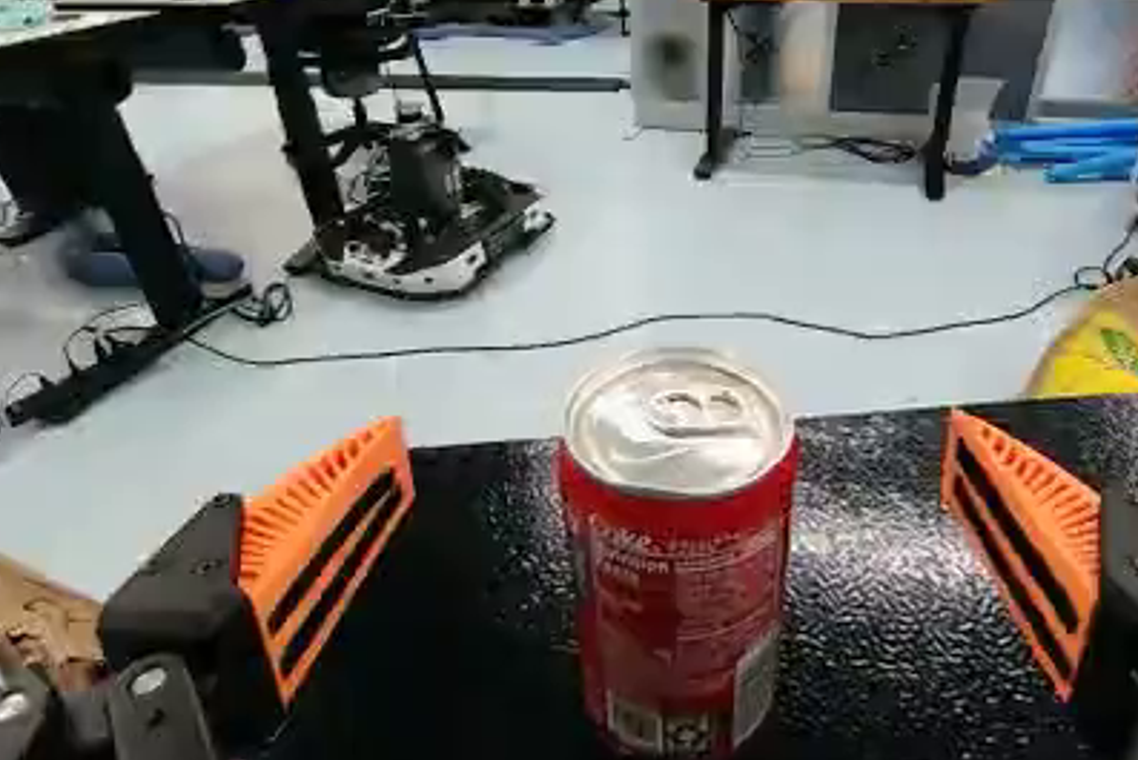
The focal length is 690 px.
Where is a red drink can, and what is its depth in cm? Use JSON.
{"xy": [683, 575], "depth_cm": 15.2}
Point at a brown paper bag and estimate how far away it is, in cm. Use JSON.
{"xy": [32, 620], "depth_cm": 78.1}
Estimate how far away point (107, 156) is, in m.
1.451
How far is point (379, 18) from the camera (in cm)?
246.3
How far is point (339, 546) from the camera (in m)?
0.148
